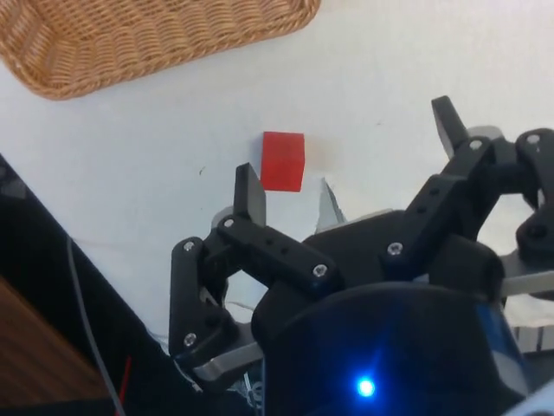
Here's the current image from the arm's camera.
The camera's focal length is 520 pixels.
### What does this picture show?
A black robot gripper with a glowing blue light is open near a red block on a white surface, with part of a wicker basket at the top left.

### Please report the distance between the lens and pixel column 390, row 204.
approx. 70.4 cm

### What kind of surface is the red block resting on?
A plain white tabletop

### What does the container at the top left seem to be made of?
Woven wicker

